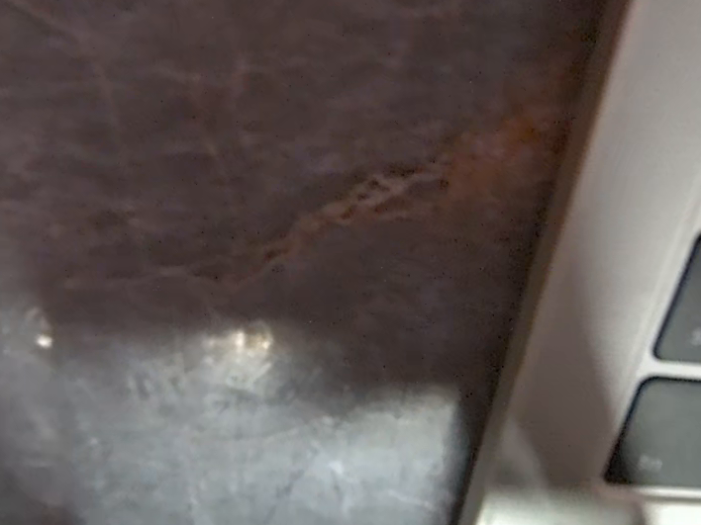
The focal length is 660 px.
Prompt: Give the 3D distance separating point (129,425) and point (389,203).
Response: About 4.4 centimeters.

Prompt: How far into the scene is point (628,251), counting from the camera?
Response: About 7.3 centimeters.

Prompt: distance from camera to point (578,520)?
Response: About 9.1 centimeters.

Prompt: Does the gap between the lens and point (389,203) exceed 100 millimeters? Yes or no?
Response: No.

